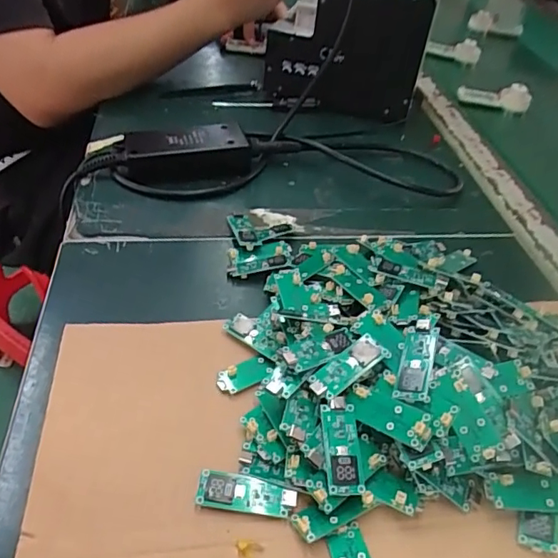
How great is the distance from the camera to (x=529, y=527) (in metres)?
0.276

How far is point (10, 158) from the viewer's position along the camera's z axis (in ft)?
2.336

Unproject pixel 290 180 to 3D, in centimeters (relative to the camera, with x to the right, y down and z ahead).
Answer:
(1.1, -9.6, 50.9)

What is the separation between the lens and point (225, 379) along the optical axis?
330mm

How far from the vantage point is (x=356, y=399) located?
29.8 centimetres

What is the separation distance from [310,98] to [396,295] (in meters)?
0.333

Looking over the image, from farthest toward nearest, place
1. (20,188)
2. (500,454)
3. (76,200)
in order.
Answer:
1. (20,188)
2. (76,200)
3. (500,454)

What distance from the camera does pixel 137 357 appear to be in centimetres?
34.5

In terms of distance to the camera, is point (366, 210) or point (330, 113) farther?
point (330, 113)

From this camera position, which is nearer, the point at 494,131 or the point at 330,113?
the point at 330,113

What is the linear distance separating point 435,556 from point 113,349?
8.89 inches

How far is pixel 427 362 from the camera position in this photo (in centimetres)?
29.8

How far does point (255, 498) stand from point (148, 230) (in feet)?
0.793

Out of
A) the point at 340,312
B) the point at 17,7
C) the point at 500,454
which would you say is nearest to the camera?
the point at 500,454

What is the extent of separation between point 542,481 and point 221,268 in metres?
0.256

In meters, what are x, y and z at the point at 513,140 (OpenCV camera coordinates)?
(0.611, -0.362, 1.369)

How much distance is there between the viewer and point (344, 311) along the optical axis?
1.163 ft

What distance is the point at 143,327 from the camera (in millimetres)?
363

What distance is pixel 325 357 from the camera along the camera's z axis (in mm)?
310

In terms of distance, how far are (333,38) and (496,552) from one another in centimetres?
49.9

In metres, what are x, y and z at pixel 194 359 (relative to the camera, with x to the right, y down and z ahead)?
(-0.056, 0.053, 0.345)

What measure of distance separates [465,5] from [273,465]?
130.9 cm

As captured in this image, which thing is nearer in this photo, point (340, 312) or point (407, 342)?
point (407, 342)
